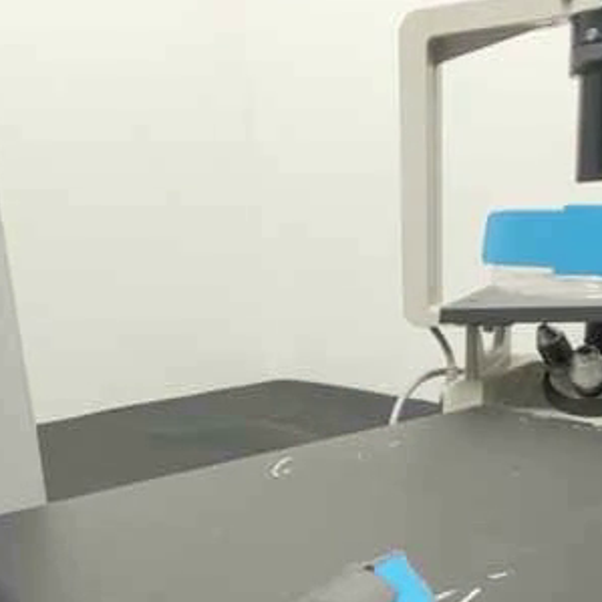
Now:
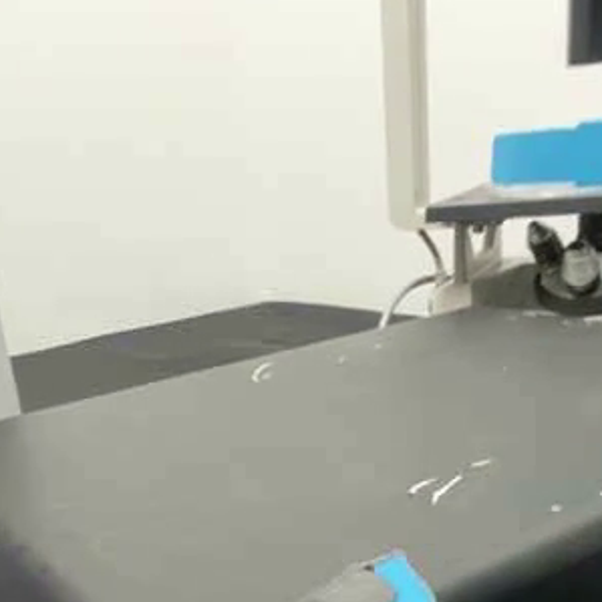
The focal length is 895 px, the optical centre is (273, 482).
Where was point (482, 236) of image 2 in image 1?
[492, 335]
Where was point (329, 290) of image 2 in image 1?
[341, 371]
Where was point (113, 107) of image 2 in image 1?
[139, 193]
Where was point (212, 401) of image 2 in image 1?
[234, 496]
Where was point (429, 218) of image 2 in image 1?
[443, 318]
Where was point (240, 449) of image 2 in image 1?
[262, 550]
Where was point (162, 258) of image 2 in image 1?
[179, 336]
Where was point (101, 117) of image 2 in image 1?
[127, 202]
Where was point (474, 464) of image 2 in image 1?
[491, 575]
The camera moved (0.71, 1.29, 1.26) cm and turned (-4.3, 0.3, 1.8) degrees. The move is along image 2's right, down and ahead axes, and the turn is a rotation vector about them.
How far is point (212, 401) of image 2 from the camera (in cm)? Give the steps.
Match in image 1: (234, 496)
Lens distortion: small
Corrected for the turn = (234, 496) rotated by (4.3, -0.3, -1.8) degrees = (229, 430)
Disparity in y = 430 − 401 = 29 px
Pixels from centre = 430 − 482 = -52 px
Depth = (focal length × move down − pixels from centre × move ahead) ÷ disparity = (895 × 1.29 − (-52) × 1.26) ÷ 29 = (1154.55 − (-65.52)) ÷ 29 = 1220.07 ÷ 29 = 42.1 cm
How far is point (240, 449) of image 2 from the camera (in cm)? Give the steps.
Match in image 1: (262, 550)
Lens distortion: small
Corrected for the turn = (262, 550) rotated by (4.3, -0.3, -1.8) degrees = (258, 483)
Disparity in y = 483 − 449 = 34 px
Pixels from centre = 483 − 482 = 1 px
Depth = (focal length × move down − pixels from centre × move ahead) ÷ disparity = (895 × 1.29 − 1 × 1.26) ÷ 34 = (1154.55 − 1.26) ÷ 34 = 1153.29 ÷ 34 = 33.9 cm
